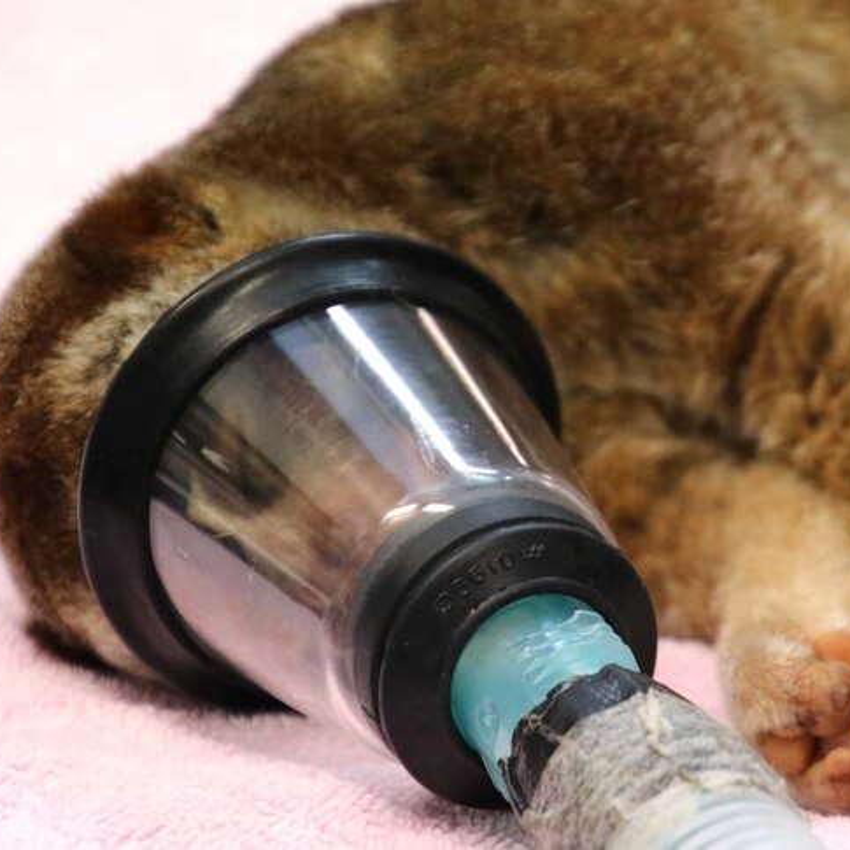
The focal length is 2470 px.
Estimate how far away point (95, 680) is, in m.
0.31
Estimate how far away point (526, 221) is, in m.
0.34
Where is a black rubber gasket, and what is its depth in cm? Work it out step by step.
Location: (200, 356)
Endpoints: (88, 577), (414, 244)
Size in the image = √((414 − 88)² + (577 − 244)²) = 466 px
Physical size ≈ 5.4 cm
Distance = focal length × physical size ÷ size in the image = 2470 × 5.4 ÷ 466 = 28.6 cm
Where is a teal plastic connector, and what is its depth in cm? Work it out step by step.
Location: (526, 668)
Endpoints: (458, 729), (593, 609)
Size in the image = √((593 − 458)² + (729 − 609)²) = 181 px
Physical size ≈ 1.9 cm
Distance = focal length × physical size ÷ size in the image = 2470 × 1.9 ÷ 181 = 25.9 cm
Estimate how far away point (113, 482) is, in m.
0.28
